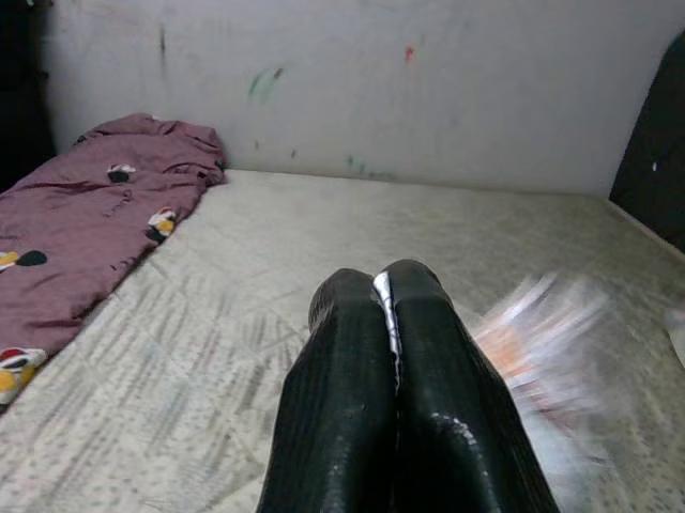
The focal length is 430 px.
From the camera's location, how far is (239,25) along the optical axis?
122.3cm

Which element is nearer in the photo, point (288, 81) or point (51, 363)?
point (51, 363)

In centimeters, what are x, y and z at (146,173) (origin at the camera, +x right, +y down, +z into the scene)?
(-51.7, -20.5, 115.4)

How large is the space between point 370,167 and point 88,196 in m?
0.787

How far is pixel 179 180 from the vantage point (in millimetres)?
1157

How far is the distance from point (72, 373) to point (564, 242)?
3.463 feet

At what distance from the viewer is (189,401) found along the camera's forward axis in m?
0.582

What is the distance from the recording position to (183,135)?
1.292 meters

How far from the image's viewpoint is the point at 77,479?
481mm

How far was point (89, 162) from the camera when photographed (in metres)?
1.143

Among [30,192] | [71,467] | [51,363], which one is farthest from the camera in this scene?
[30,192]

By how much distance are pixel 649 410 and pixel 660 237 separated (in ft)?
2.240

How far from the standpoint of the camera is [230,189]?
122.8 centimetres

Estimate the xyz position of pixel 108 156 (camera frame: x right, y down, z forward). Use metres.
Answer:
(-0.629, -0.255, 1.177)

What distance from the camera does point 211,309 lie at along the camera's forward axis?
2.475 feet

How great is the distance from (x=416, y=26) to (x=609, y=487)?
1137 mm

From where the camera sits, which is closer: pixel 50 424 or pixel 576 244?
pixel 50 424

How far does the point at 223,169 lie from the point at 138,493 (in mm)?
1008

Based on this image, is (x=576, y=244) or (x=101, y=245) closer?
(x=101, y=245)

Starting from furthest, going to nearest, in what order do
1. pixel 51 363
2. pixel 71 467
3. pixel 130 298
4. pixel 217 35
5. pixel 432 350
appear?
pixel 217 35, pixel 130 298, pixel 51 363, pixel 71 467, pixel 432 350

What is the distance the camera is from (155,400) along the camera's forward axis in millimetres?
580

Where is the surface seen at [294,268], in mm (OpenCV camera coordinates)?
(-95, 36, 885)

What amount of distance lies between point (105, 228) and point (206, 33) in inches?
25.67
